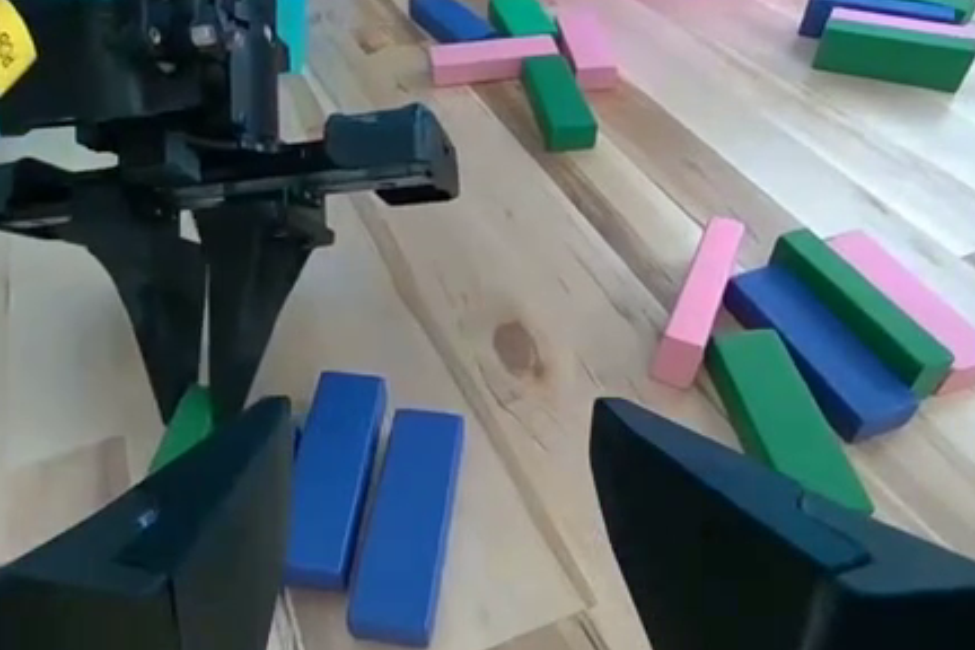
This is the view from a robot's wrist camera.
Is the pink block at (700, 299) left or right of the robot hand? Right.
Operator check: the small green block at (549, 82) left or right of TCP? Right.
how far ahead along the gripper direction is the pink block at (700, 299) 16.6 cm.
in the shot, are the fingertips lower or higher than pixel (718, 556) Higher.
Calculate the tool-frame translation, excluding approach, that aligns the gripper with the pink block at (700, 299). Right: 10.6 cm; down: 4.2 cm.
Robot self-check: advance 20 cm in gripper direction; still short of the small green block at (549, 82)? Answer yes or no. Yes.
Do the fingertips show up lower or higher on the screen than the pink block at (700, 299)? Lower.
